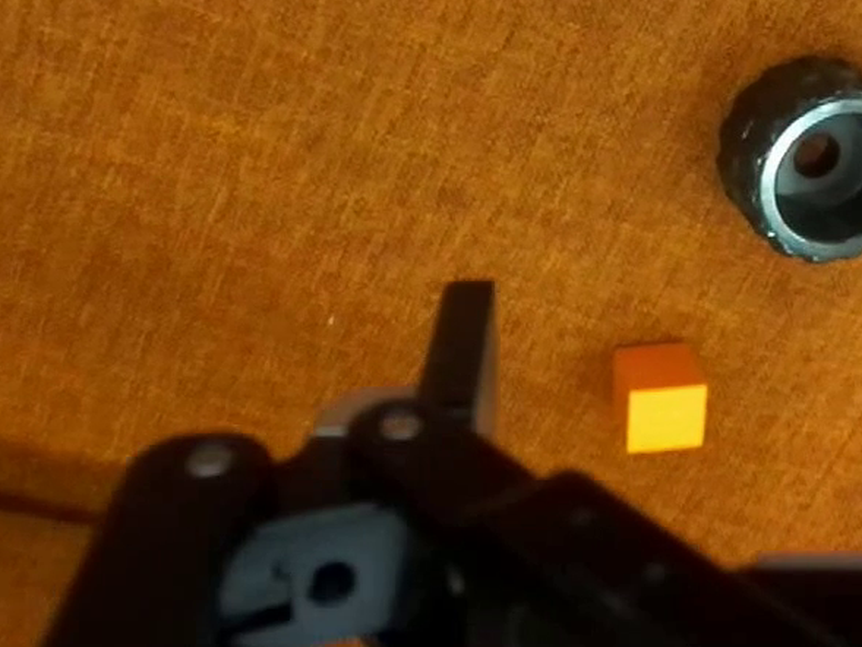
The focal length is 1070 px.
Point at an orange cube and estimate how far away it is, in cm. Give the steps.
Pixel: (656, 368)
Edges: (655, 344), (666, 449)
Size in the image = √((666 − 655)² + (449 − 344)²) = 106 px
Real size ≈ 3.5 cm
Distance = focal length × real size ÷ size in the image = 1070 × 3.5 ÷ 106 = 35.3 cm
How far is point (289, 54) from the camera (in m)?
0.311
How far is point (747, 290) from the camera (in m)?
0.367
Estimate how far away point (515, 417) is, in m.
0.374
